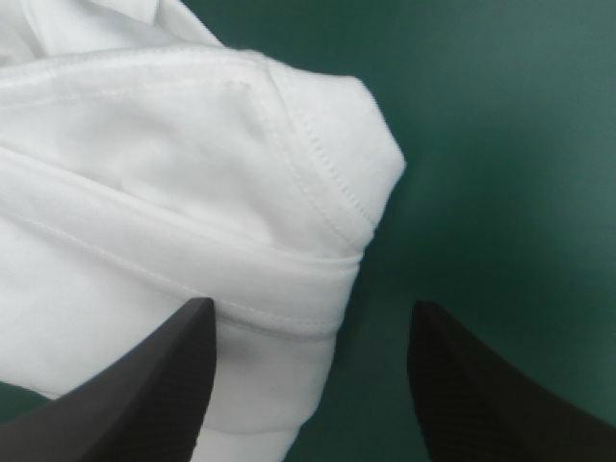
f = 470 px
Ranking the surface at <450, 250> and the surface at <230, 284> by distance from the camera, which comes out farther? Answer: Probably the surface at <450, 250>.
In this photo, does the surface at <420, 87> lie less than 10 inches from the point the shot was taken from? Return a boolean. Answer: True
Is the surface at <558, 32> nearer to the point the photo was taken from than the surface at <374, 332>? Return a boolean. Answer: True
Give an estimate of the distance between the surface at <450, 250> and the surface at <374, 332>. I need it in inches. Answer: Estimated: 1.5 inches.
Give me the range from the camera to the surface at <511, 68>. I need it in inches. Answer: 5.3 inches from the camera.
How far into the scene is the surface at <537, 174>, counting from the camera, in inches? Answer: About 5.3 inches from the camera.
